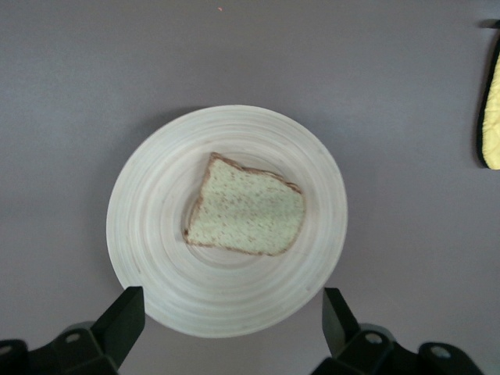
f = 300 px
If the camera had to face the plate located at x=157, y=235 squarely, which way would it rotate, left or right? Left
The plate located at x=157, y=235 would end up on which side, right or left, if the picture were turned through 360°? Left
